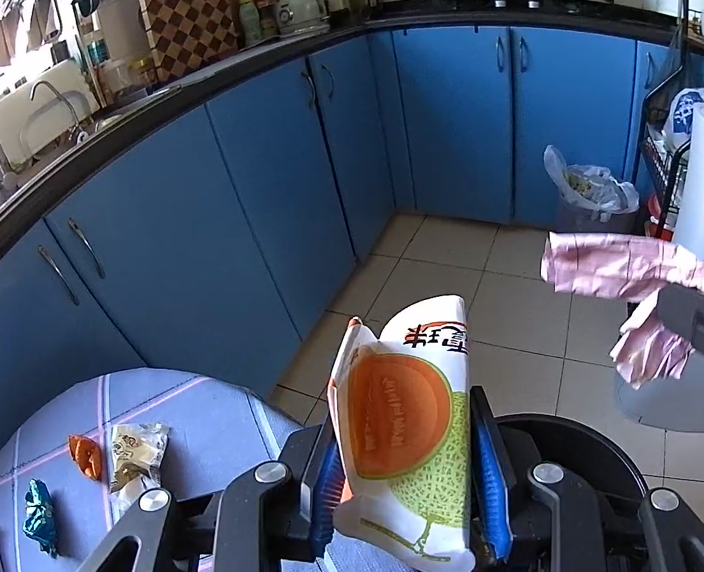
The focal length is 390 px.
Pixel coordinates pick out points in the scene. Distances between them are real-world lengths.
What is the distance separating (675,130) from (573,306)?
0.62 metres

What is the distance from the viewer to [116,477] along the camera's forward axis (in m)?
0.23

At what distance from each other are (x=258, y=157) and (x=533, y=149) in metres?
0.83

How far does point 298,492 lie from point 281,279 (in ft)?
3.02

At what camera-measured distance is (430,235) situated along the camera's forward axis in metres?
1.42

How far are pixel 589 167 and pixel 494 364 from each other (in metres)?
0.68

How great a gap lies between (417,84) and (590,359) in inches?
38.31

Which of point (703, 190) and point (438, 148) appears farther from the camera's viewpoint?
point (438, 148)

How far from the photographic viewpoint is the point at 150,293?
25.01 inches

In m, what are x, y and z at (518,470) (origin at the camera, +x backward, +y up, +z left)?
(-0.071, -0.039, -0.034)

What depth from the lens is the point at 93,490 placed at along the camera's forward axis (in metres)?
0.26

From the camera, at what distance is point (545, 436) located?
300mm

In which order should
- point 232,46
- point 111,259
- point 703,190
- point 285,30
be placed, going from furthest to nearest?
point 285,30
point 232,46
point 111,259
point 703,190

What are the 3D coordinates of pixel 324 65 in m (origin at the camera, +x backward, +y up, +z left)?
(-0.931, 0.584, 0.090)

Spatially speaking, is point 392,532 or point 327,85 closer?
point 392,532

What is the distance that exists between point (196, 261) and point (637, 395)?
3.206 ft

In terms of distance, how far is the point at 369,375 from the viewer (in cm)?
10.2

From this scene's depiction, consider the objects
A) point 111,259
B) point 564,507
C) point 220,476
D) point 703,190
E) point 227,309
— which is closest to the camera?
point 564,507

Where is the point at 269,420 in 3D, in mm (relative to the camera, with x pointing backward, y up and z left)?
(-282, -100, 65)

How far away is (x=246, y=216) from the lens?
2.719 feet

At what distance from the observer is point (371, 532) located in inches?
2.91

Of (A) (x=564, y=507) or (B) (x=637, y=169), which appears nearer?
(A) (x=564, y=507)

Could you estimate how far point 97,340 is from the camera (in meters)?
0.55
